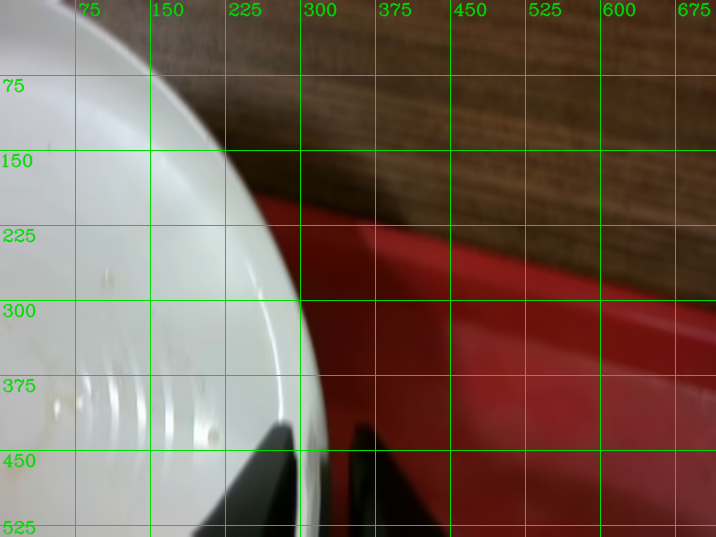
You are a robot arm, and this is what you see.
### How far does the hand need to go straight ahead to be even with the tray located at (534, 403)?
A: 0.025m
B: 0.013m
B

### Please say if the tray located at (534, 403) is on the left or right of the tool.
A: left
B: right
B

